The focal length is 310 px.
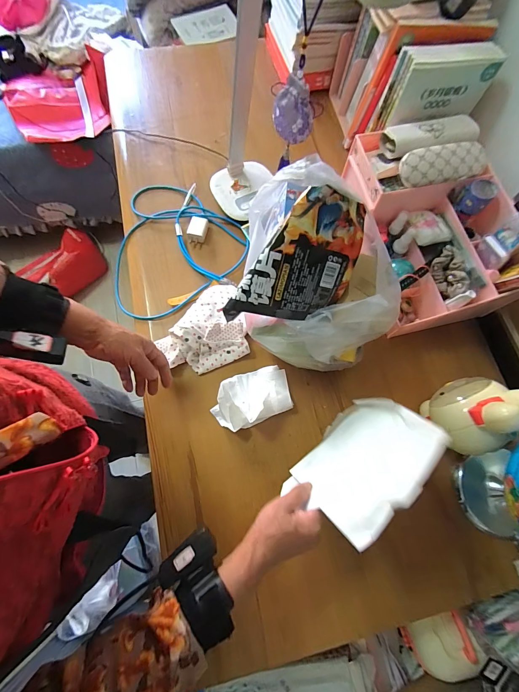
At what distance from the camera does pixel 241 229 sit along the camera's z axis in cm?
68.2

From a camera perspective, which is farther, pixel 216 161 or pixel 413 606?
pixel 216 161

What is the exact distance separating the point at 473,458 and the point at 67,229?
1.643 m

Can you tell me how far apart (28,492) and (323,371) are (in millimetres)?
477

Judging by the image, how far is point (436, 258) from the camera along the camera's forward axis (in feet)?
1.856

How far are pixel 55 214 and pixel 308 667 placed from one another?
5.331 ft

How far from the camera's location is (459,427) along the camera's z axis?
1.535 feet

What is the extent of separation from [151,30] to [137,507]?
156.8 cm

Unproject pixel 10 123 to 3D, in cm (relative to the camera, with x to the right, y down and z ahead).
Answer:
(-85.1, -75.9, 106.3)

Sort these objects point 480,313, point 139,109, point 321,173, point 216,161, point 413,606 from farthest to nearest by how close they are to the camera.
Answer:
point 139,109
point 216,161
point 480,313
point 413,606
point 321,173

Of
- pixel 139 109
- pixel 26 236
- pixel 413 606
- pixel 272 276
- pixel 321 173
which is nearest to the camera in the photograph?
pixel 321 173

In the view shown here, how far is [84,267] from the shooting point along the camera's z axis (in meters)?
1.374

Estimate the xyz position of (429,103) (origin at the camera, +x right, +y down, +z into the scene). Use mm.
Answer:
(323, -459, 590)

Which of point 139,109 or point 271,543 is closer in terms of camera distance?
point 271,543

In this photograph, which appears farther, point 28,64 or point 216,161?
point 28,64

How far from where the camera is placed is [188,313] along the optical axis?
583 millimetres

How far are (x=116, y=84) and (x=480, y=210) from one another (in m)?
1.117

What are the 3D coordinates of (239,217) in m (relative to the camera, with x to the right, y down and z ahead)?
(-0.043, -0.282, 0.683)

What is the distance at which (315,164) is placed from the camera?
361 millimetres

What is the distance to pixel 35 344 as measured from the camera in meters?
0.366

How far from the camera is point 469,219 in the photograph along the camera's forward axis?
1.943 feet

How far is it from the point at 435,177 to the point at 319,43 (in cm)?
51.5

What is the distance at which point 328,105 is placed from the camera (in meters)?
0.843
